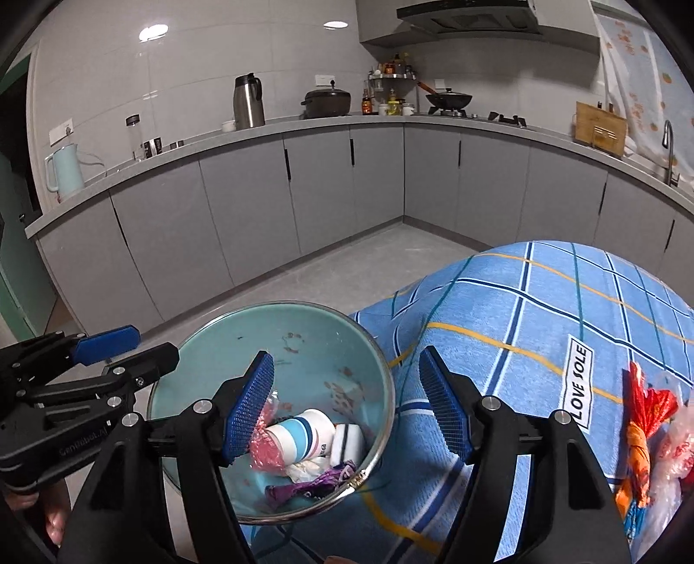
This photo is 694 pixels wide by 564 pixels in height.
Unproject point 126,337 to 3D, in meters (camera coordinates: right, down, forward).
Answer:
(-0.156, 0.038, 0.143)

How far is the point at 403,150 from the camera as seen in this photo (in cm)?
153.2

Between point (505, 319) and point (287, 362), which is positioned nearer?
point (505, 319)

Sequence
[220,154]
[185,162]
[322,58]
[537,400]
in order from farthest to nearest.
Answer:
1. [322,58]
2. [220,154]
3. [185,162]
4. [537,400]

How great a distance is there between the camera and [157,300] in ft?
3.20

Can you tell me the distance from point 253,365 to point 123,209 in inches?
41.57

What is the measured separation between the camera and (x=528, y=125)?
3.966 feet

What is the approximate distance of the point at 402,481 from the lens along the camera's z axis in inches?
4.61

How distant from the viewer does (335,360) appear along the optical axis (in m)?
0.29

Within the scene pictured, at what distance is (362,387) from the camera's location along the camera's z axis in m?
0.26

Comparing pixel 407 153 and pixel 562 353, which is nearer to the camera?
pixel 562 353

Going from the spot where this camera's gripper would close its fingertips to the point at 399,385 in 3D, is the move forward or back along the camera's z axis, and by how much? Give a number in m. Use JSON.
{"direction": "forward", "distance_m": 0.072}

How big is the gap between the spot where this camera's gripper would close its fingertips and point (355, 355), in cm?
12.9

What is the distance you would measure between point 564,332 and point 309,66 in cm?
202.3

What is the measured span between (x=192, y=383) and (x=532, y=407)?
0.31 meters

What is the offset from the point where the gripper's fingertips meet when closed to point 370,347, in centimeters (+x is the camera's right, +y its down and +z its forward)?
(2.2, 1.7, 9.3)

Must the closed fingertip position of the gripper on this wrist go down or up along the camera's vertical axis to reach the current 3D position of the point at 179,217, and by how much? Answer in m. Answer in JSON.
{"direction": "up", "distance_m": 0.304}

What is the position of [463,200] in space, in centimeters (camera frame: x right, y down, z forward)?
(69.6, -48.9, 139.0)

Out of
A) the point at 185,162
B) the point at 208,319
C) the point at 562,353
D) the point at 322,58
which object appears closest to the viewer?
the point at 562,353

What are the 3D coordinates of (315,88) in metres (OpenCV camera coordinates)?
(-0.193, -1.382, 1.517)

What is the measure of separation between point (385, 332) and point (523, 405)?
22.3 centimetres

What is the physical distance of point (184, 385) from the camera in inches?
8.96

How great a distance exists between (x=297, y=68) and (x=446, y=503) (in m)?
2.05

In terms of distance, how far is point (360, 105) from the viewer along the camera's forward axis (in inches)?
70.51

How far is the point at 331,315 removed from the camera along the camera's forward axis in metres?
0.26

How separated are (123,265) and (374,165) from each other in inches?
54.50

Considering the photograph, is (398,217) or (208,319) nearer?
(208,319)
